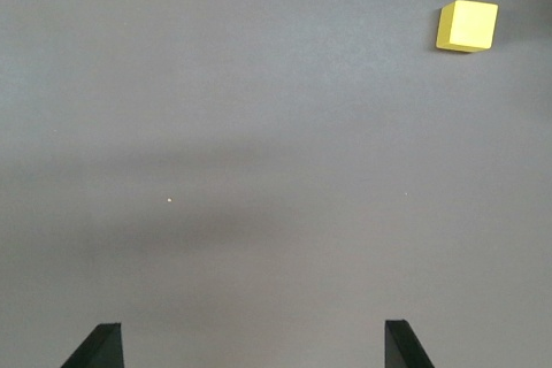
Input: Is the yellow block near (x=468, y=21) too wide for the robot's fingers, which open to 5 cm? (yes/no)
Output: Yes.
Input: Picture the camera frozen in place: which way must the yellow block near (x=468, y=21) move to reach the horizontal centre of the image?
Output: Left.
